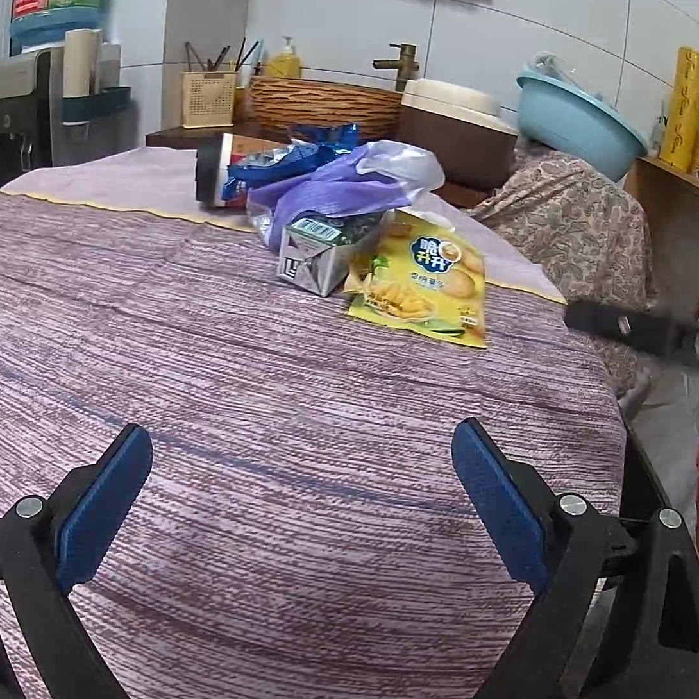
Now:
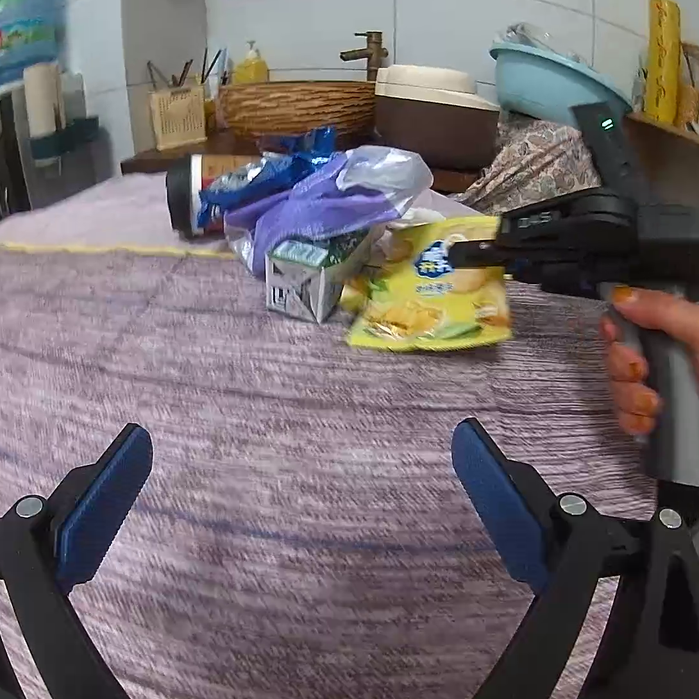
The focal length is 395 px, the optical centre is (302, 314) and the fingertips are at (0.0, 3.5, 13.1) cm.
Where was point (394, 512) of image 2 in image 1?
[375, 463]
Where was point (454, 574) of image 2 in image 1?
[426, 529]
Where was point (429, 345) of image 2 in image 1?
[421, 331]
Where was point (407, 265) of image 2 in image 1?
[406, 247]
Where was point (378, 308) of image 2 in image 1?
[379, 284]
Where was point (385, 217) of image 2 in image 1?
[396, 204]
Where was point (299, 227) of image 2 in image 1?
[318, 205]
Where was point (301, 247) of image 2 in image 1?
[316, 224]
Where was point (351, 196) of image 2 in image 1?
[368, 181]
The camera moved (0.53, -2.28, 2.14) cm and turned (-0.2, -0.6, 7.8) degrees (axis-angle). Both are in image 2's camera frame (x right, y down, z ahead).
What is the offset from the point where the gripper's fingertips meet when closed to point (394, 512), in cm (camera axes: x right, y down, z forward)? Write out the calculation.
Match in image 1: (375, 463)
Lens distortion: too large to triangulate
Depth ≈ 16.0 cm
Right of the camera ≈ 4.2 cm
Down from the camera ≈ 9.0 cm
From the fingertips = (right, down, depth) − fingertips = (4.2, 9.0, 16.0) − (0.0, 3.5, 13.1) = (4.2, 5.5, 2.9) cm
Would closing now pinch that exact spot? no
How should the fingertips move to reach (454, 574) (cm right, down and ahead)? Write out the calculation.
Match in image 1: (426, 529)
Lens distortion: too large to triangulate
Depth ≈ 13.1 cm
Right of the camera ≈ 6.5 cm
Down from the camera ≈ 11.0 cm
From the fingertips = (right, down, depth) − fingertips = (6.5, 11.0, 13.1) − (0.0, 3.5, 13.1) = (6.5, 7.5, 0.0) cm
Would closing now pinch that exact spot? no
